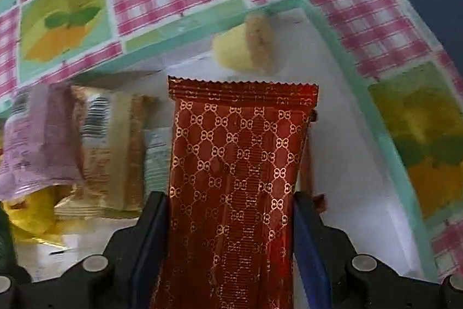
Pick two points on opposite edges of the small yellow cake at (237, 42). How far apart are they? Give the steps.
Real size ≈ 4.6 cm
Opposite edges: (212, 42), (273, 42)
Size in the image = 273 − 212 = 61 px
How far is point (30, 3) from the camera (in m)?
0.34
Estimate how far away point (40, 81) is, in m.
0.30
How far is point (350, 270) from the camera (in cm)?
7.3
